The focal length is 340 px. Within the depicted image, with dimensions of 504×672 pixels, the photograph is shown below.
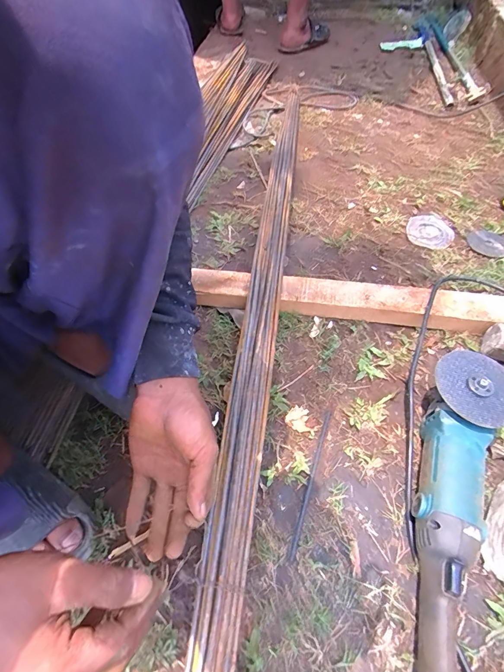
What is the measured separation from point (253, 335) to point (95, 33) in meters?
0.392

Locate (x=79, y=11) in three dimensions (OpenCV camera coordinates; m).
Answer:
(-0.055, -0.104, 0.110)

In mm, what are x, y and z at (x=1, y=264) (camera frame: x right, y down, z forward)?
(-132, -38, 181)

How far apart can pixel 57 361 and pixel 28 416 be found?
0.260 feet

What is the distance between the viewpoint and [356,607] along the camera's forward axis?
13.77 inches

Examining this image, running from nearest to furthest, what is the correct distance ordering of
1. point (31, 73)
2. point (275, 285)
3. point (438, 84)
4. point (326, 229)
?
1. point (31, 73)
2. point (275, 285)
3. point (326, 229)
4. point (438, 84)

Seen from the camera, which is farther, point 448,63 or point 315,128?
point 448,63

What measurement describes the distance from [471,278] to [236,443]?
496 millimetres

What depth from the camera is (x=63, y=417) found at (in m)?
0.478

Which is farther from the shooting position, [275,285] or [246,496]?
[275,285]

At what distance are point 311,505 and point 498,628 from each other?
206mm

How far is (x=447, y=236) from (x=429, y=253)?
6.2cm

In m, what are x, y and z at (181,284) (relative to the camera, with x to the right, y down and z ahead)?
(-0.075, -0.055, 0.365)

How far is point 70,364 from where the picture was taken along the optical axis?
47.2 cm

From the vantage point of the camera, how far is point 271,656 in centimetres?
33.1

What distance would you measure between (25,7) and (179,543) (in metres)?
0.363

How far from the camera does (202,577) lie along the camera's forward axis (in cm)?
32.7

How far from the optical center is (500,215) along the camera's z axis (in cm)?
68.9

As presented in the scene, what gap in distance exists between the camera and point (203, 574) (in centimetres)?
32.8

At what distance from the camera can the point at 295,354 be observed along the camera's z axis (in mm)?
542

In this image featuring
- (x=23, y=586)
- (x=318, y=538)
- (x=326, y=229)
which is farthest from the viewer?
(x=326, y=229)

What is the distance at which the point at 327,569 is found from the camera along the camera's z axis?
14.53 inches

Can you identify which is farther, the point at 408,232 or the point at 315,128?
the point at 315,128
